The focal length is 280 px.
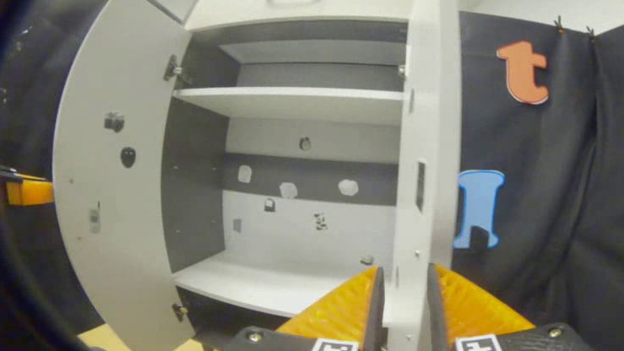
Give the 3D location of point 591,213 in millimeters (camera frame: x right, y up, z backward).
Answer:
(819, -166, -483)

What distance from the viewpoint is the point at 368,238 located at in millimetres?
677

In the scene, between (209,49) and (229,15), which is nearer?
(229,15)

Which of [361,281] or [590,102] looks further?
[590,102]

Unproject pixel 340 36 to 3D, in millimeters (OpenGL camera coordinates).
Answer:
(39, 318, -486)

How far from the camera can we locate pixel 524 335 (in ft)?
0.170

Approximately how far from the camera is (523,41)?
24.13 inches

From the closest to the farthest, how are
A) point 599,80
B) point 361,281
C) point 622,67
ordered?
point 361,281, point 622,67, point 599,80

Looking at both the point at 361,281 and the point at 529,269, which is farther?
the point at 529,269

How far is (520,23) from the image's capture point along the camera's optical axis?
2.020 ft

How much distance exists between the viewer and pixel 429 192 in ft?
0.502

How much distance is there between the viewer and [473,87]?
67.8cm

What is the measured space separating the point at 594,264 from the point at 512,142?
1.760 ft

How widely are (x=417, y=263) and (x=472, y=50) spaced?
858 millimetres

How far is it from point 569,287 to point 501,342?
92.1cm

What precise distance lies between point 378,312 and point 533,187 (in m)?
0.810

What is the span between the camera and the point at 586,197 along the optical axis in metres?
0.516

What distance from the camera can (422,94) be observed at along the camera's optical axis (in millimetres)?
188

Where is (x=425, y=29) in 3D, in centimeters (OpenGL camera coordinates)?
(8.7, 14.1, -18.2)

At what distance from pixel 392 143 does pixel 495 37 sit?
59.5 cm

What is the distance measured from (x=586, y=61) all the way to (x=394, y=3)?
0.838 m

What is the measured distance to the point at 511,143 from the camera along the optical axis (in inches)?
25.09

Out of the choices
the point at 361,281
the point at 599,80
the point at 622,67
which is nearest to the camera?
the point at 361,281
